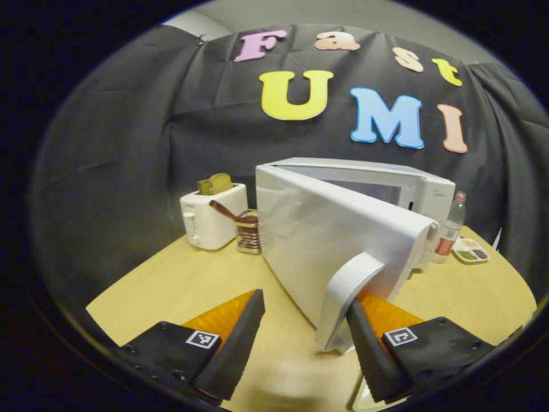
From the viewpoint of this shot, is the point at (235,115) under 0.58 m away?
No.
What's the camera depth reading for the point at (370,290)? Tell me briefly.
The camera depth at the point at (370,290) is 0.116 m.
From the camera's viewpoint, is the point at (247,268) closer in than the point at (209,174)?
Yes.
